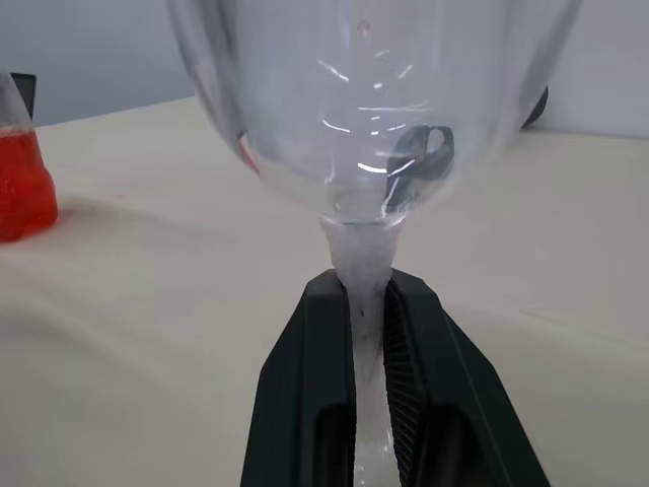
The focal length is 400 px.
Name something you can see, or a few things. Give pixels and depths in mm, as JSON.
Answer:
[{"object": "drink", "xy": [22, 189], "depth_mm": 290}]

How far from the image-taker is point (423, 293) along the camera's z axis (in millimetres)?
78

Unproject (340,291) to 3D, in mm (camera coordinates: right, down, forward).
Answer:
(4, 9, 78)

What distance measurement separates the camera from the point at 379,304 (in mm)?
86

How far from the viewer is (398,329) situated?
0.074m

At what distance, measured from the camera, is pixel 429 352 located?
6.5cm

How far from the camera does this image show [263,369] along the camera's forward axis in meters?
0.067

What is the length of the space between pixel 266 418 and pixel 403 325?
0.092ft

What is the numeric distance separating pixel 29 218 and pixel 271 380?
1.036ft

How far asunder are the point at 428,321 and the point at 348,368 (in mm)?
18

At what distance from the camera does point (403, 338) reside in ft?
0.230

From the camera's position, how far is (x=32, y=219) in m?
0.299

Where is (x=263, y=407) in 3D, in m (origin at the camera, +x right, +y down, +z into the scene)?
(-0.008, 0.025, 0.061)

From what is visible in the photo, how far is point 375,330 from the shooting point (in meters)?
0.088

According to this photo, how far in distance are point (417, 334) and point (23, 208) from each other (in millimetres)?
327
